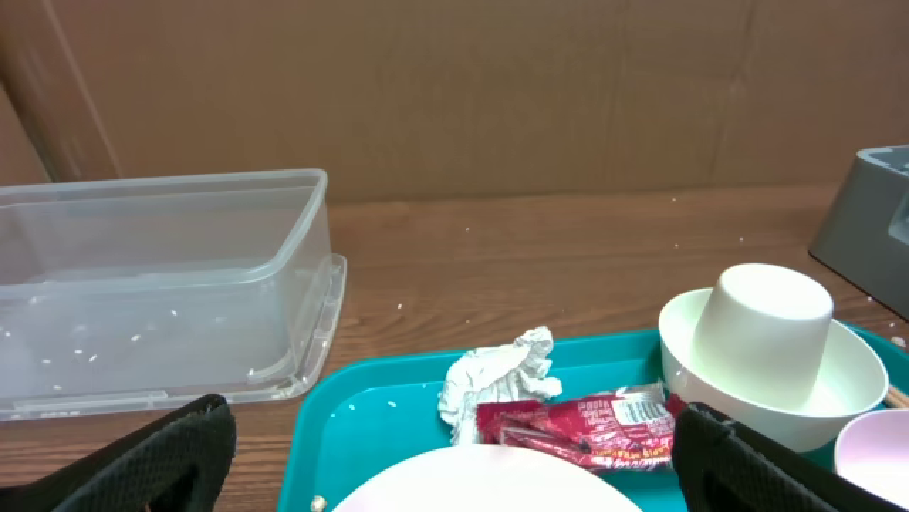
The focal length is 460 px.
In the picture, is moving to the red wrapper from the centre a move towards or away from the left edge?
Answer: away from
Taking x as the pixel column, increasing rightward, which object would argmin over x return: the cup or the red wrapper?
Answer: the red wrapper
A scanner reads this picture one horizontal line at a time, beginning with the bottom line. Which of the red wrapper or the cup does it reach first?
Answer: the red wrapper
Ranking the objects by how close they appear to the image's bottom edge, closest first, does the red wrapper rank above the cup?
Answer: yes
